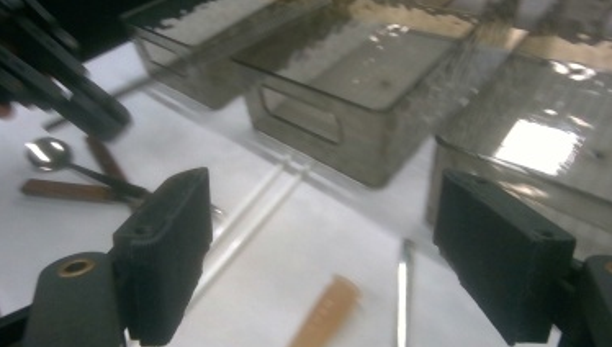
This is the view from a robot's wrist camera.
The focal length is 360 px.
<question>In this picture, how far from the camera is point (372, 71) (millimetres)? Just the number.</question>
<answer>397</answer>
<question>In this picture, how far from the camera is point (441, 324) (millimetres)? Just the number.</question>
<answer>206</answer>
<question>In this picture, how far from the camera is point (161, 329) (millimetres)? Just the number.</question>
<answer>68</answer>
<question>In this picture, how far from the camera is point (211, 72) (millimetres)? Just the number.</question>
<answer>353</answer>
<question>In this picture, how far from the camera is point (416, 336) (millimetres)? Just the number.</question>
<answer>203</answer>
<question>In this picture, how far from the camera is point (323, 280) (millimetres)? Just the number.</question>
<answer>232</answer>
